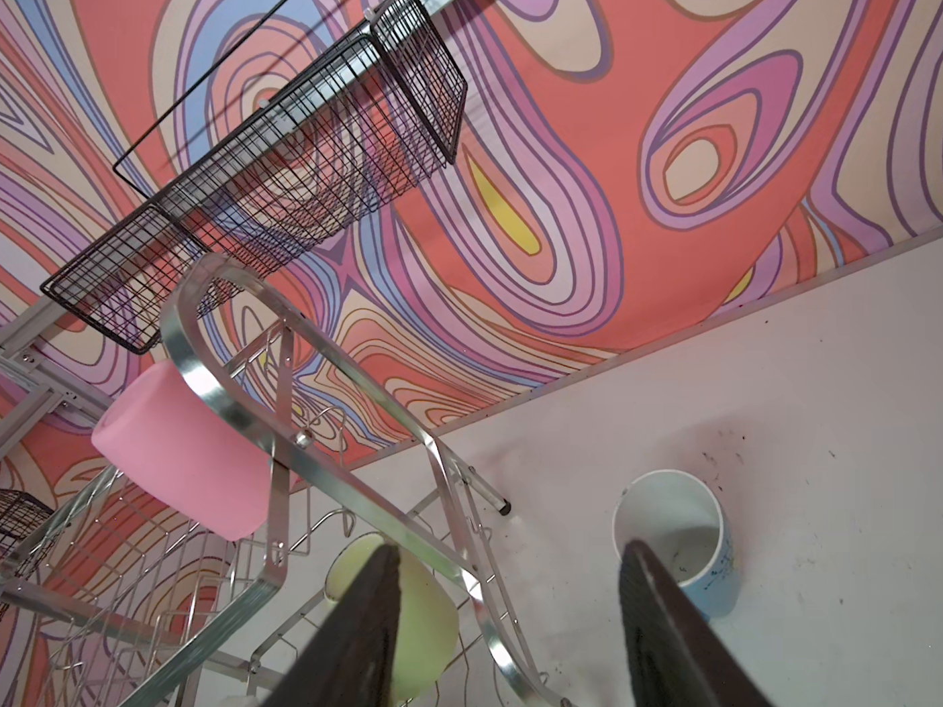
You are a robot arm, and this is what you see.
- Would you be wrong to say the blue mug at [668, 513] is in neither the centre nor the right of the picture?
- Yes.
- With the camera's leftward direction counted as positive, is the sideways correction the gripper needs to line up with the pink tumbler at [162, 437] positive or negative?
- Positive.
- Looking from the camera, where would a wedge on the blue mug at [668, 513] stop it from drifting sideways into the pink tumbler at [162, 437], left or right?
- Left.
